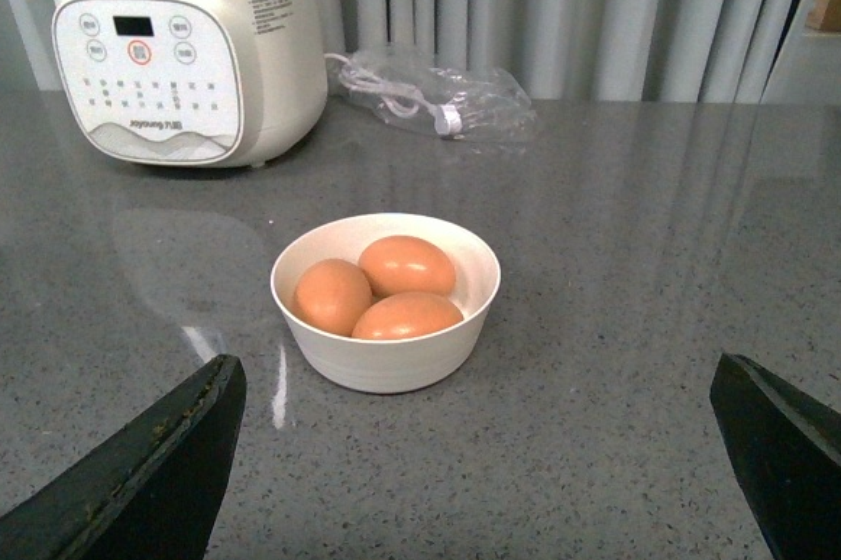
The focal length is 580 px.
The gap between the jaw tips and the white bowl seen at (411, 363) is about seventeen centimetres.
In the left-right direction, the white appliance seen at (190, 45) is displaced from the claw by eighteen centimetres left.
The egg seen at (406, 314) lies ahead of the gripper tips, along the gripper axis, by fourteen centimetres.
